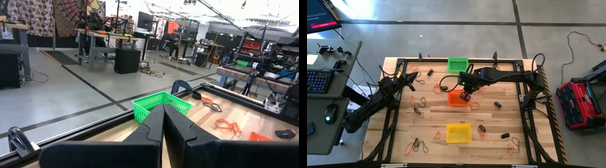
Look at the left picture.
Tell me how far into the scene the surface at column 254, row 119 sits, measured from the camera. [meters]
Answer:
roughly 0.6 m
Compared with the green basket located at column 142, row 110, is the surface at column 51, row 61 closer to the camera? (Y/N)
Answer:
N
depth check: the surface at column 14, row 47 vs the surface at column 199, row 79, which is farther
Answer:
the surface at column 199, row 79
